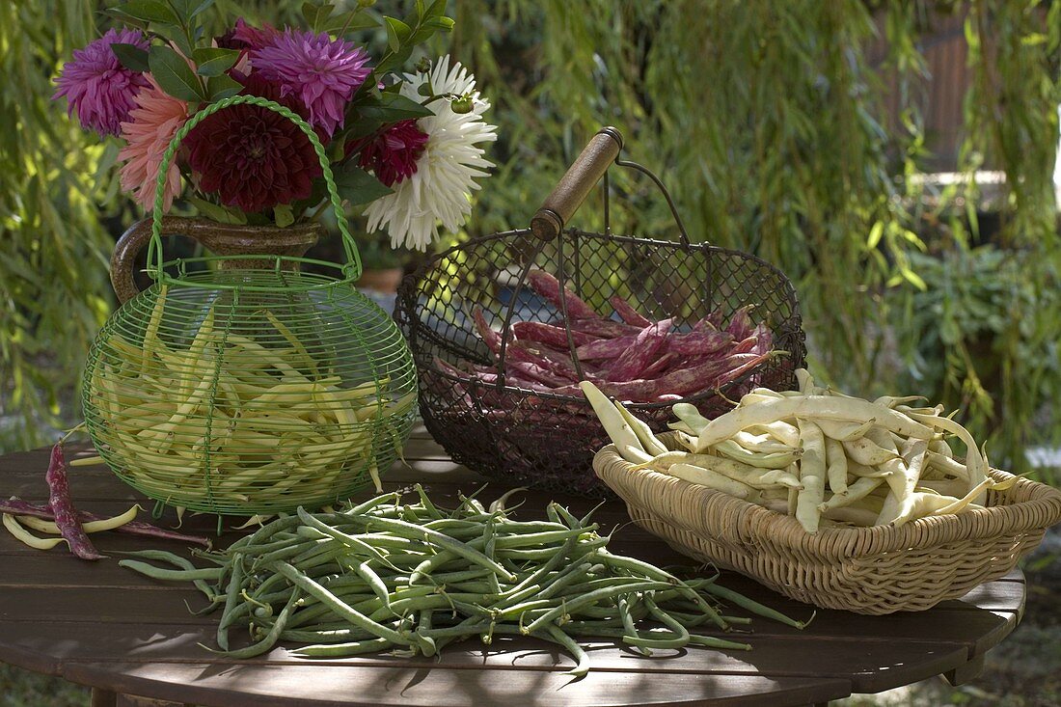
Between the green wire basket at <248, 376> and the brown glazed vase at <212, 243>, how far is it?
~0.18 meters
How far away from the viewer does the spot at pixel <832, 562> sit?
~1.30 meters
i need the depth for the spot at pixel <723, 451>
~1.39 meters
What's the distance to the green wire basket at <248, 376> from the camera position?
~1.44 meters
